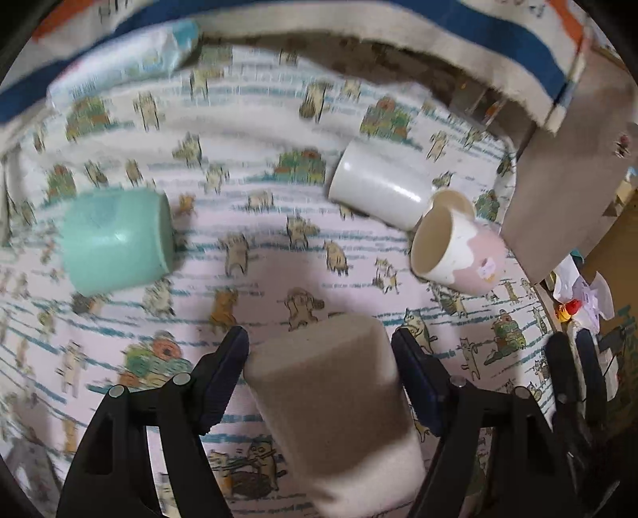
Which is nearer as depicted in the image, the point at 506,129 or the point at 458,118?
the point at 458,118

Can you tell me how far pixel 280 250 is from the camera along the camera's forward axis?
0.820 ft

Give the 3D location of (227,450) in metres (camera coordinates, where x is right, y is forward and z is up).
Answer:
(-0.065, 0.130, -0.132)

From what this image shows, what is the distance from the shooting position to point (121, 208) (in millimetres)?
134

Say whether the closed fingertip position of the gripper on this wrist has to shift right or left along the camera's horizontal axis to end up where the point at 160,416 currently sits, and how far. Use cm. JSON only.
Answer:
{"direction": "left", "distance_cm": 4.7}

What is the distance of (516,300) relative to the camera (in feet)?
0.949

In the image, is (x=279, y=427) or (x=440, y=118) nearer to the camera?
(x=279, y=427)

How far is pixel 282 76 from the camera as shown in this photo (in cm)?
20.9

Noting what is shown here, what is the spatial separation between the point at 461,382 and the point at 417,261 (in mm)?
208

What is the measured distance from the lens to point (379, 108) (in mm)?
255

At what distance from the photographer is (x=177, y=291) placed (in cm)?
19.7

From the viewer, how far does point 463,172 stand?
1.174ft

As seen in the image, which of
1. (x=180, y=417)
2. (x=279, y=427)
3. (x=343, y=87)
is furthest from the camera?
(x=343, y=87)

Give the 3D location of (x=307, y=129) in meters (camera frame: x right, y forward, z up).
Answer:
(-0.012, 0.267, 0.167)

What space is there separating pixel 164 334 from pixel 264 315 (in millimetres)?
91

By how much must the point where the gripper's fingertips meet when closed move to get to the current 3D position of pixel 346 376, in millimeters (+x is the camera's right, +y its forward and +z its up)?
(11, -43, -8)

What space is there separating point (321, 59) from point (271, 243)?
284 mm

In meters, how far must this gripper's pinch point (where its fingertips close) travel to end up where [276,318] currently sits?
0.082

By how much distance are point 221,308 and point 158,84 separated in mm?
255

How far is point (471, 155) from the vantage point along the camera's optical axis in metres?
0.329

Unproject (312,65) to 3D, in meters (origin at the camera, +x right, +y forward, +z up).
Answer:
(-0.007, 0.252, 0.272)

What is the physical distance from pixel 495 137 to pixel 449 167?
12.3cm

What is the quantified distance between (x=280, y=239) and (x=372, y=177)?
0.125 metres

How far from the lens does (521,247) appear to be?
0.353 metres

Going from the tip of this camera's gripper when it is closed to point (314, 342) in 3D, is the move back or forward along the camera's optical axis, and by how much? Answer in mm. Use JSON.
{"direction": "back", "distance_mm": 36}

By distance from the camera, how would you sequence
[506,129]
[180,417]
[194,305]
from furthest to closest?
[506,129], [194,305], [180,417]

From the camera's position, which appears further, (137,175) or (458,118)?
(458,118)
